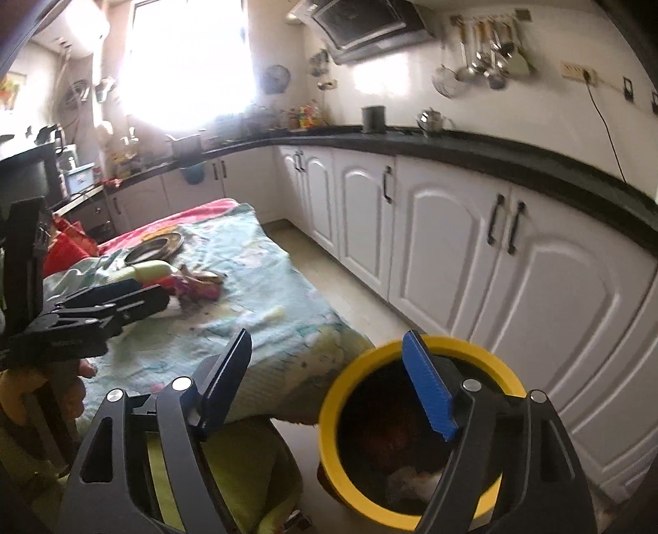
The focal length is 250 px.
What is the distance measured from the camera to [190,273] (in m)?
0.390

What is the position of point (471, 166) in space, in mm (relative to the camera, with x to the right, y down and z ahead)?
(340, -240, 485)

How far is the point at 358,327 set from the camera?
1067mm

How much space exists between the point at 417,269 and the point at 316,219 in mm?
794

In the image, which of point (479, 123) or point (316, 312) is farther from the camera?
point (479, 123)

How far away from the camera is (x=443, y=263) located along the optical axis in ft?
2.274

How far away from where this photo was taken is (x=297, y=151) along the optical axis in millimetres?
1350

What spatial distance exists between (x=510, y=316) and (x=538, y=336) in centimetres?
9.9

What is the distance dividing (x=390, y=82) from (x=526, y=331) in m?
1.473

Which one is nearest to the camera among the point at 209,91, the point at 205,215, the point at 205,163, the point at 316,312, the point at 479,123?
the point at 316,312

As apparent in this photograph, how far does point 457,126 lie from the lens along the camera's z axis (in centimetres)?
96.5

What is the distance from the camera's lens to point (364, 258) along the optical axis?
110.0 centimetres

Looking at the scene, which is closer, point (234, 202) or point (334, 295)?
point (234, 202)

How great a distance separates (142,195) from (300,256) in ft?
3.922

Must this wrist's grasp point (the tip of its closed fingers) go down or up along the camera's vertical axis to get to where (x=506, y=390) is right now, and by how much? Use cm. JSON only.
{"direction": "down", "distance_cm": 12.7}

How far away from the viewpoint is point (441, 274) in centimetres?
71.7

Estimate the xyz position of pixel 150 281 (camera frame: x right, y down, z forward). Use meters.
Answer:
(-0.299, 0.021, 0.351)

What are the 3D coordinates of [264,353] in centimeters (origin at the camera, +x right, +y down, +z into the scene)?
(-7.3, 10.0, 28.0)

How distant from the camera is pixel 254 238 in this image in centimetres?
53.8

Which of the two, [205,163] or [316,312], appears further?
[205,163]

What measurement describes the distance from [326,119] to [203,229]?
1.791 metres

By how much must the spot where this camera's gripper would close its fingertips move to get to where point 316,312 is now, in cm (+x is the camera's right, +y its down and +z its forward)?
(-1.5, 2.3, 21.5)

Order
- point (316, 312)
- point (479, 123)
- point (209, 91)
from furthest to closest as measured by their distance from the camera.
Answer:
point (209, 91) > point (479, 123) > point (316, 312)

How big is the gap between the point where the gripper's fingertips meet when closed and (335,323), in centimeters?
20.8

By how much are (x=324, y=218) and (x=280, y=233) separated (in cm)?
65.3

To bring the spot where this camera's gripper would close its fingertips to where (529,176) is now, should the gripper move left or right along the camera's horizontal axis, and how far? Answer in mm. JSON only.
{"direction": "right", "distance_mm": 405}

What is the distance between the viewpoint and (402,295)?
3.053 ft
